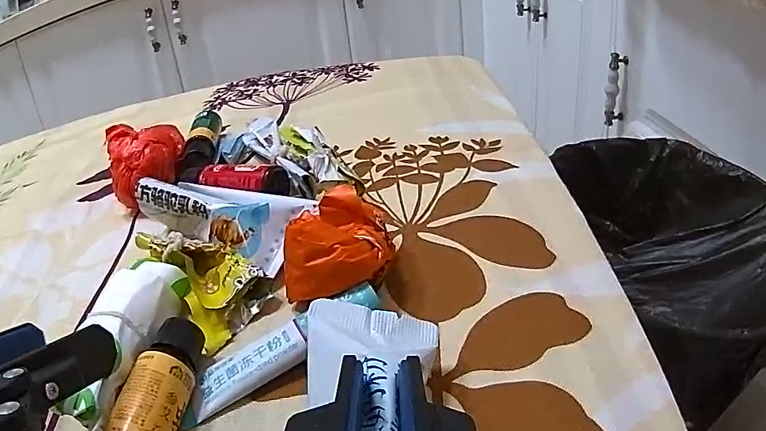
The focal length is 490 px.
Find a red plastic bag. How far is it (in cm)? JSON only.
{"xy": [136, 153], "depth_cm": 26.2}
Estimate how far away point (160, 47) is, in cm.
104.8
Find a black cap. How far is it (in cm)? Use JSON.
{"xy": [180, 335], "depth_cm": 17.4}
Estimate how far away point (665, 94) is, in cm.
56.0
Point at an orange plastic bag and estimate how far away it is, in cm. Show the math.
Location: (338, 246)
Edge pixels: (285, 260), (384, 222)
Apparent span = √((384 - 285)² + (260 - 222)²) = 106 px
Physical span ≈ 4.2 cm
Depth = focal length × physical span / apparent span = 490 × 4.2 / 106 = 19.4 cm
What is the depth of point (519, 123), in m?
0.315
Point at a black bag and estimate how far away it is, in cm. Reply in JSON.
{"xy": [720, 267], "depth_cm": 37.6}
